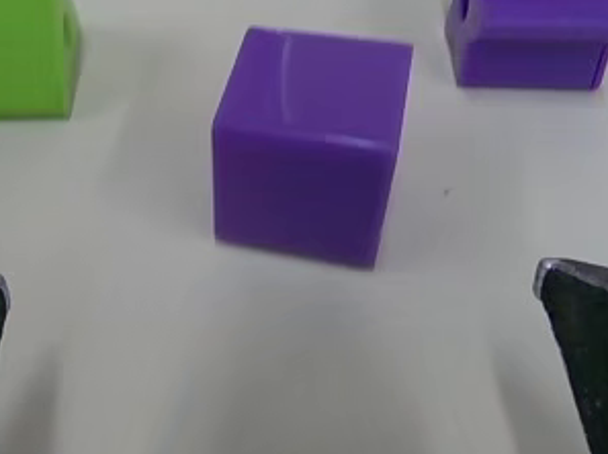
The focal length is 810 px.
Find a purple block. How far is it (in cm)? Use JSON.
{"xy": [310, 115], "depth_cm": 12.4}
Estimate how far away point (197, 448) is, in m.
0.114
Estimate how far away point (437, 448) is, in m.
0.113
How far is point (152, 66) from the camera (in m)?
0.179
